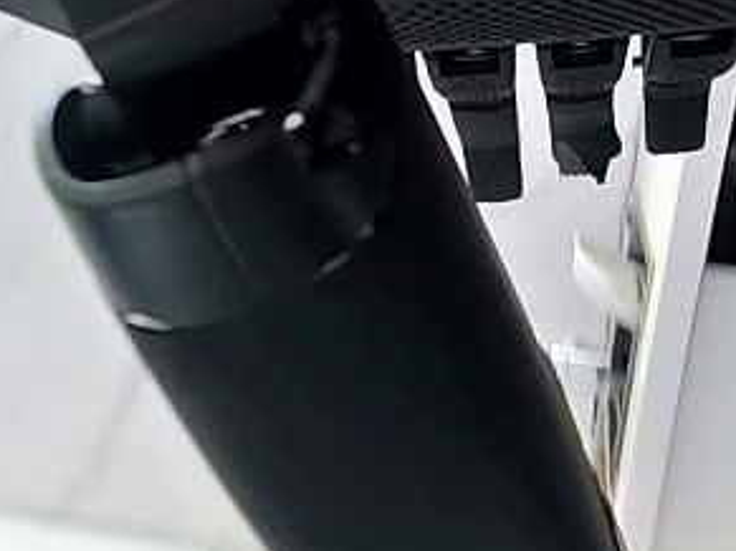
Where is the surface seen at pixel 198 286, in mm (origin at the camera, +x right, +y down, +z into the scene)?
(-15, 1, 72)

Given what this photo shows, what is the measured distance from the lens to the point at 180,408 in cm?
8.4

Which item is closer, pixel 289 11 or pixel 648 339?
pixel 289 11

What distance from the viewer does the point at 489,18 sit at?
98 mm

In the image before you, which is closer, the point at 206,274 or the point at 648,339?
the point at 206,274

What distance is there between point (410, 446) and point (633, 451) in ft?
2.82

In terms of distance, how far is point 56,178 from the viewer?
2.75 inches

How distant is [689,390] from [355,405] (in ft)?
2.82

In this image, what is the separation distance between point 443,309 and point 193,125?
0.03 m

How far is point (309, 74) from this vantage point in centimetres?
6.6

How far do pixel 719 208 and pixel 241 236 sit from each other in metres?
0.80

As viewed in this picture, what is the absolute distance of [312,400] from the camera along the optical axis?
0.08m

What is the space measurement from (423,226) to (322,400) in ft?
0.07

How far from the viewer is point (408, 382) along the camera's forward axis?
0.259 ft

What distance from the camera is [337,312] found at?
0.07m

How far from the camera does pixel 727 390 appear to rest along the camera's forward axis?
83.5 centimetres

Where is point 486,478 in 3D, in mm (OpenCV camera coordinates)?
(13, 22, 85)

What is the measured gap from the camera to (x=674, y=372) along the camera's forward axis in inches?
32.35

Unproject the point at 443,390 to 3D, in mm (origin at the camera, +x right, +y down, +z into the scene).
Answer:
(8, 12, 80)

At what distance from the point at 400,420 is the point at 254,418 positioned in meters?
0.01
